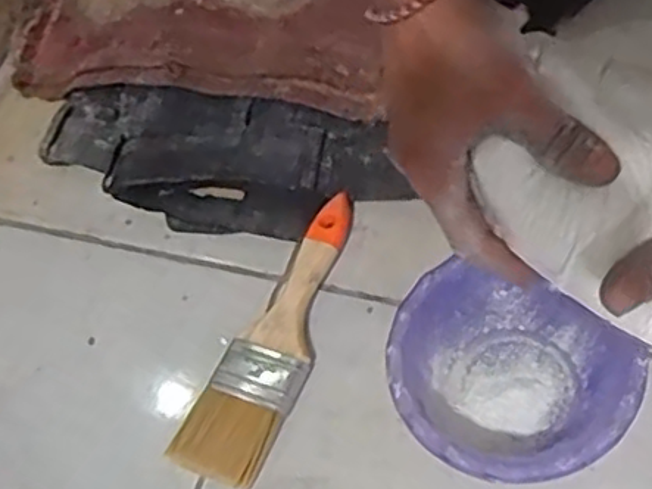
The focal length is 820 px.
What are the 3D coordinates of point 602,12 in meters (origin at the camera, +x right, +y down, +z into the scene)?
(0.208, -0.174, 0.602)

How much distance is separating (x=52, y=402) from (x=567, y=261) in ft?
1.049

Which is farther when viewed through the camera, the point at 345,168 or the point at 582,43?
the point at 582,43

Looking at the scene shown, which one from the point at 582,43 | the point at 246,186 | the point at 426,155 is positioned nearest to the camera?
the point at 426,155

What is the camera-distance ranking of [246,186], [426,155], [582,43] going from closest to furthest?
1. [426,155]
2. [246,186]
3. [582,43]

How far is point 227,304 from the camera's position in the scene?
20.16 inches

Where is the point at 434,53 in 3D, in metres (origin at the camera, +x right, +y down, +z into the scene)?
(0.044, -0.075, 0.326)

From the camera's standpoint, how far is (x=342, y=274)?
51.8 cm

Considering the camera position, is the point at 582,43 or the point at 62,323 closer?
the point at 62,323

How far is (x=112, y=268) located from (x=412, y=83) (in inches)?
11.18

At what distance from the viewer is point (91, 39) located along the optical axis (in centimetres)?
63.5

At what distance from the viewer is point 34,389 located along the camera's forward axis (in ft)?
1.680

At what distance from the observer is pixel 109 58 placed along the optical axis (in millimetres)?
611

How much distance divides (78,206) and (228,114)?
119 mm

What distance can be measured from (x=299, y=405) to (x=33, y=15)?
0.394 metres

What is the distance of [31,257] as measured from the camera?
0.568 meters

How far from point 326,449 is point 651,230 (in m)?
0.220

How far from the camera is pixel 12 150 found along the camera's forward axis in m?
0.620

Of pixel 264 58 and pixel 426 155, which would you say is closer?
pixel 426 155

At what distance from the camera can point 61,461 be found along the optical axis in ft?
1.576

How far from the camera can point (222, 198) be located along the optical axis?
539 millimetres

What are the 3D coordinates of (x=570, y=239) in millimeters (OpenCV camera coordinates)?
(103, -2, 335)

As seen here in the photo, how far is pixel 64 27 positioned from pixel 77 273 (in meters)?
0.212
